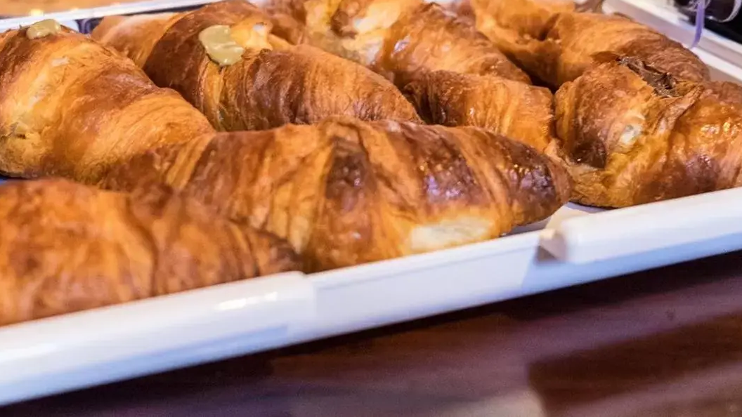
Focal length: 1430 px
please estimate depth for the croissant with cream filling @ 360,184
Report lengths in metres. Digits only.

0.481

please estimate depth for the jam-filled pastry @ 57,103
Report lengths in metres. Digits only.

0.562

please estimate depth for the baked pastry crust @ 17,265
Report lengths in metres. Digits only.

0.445

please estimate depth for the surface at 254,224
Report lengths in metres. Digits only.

0.482

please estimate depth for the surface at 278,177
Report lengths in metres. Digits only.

0.486

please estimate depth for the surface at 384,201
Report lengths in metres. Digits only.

0.485

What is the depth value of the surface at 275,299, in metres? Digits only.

0.442

